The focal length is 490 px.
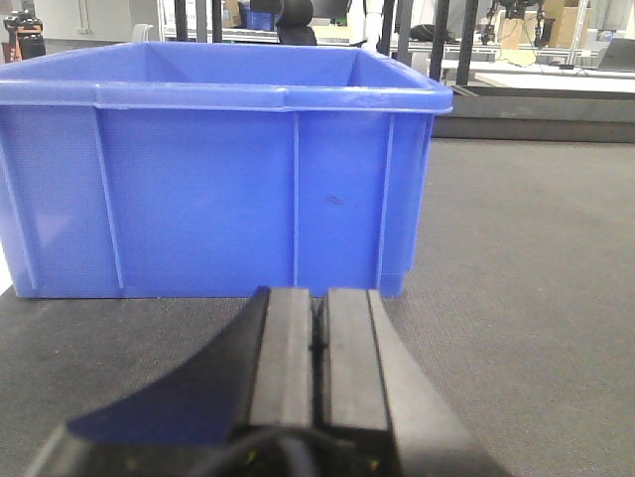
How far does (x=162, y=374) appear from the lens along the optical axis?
1.021 feet

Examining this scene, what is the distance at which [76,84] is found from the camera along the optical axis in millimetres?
318

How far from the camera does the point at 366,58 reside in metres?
0.638

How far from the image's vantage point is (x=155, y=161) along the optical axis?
0.347 metres

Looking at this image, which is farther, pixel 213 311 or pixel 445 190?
pixel 445 190

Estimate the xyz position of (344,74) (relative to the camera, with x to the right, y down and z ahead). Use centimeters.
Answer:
(5.9, -22.0, 76.0)

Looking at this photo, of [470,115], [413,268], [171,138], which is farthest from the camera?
[470,115]

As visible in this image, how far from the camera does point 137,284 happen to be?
0.390m

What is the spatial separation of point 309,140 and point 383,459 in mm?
292

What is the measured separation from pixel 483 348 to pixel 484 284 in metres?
0.101

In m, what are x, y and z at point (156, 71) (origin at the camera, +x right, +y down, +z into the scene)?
(-0.221, -0.215, 0.729)

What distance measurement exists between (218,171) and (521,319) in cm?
26.1

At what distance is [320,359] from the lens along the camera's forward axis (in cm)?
8.9

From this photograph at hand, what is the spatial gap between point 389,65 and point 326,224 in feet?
0.661

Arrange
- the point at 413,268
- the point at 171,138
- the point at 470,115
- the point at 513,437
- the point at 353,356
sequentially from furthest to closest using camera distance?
the point at 470,115
the point at 413,268
the point at 171,138
the point at 513,437
the point at 353,356

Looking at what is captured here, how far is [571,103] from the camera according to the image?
102.9cm

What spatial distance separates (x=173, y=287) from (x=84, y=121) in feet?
0.465

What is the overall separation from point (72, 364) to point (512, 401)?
0.276 metres

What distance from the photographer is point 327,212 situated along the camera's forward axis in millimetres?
372

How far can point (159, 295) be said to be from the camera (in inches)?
15.63

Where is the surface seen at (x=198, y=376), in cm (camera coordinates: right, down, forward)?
(-1.7, 2.6, 8.0)

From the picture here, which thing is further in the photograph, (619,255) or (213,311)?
(619,255)

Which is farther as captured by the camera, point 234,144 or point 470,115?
point 470,115
